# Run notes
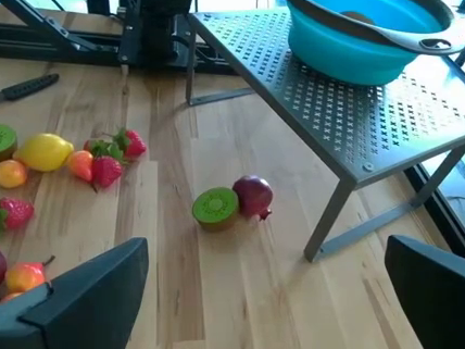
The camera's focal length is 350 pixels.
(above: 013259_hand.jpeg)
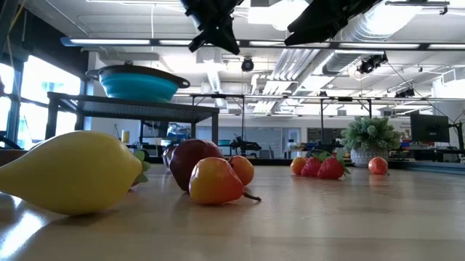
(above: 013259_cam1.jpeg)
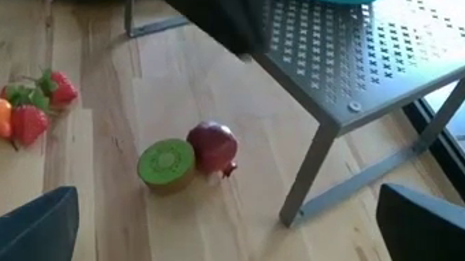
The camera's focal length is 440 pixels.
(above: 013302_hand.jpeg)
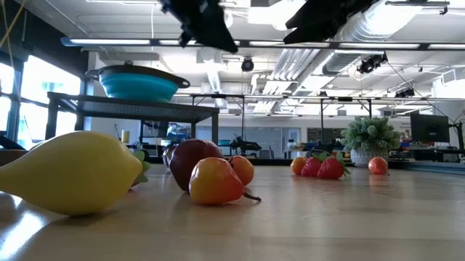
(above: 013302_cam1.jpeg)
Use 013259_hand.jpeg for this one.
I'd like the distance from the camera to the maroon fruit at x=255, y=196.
0.394 m
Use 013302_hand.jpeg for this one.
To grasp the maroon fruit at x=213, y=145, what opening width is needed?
0.039 m
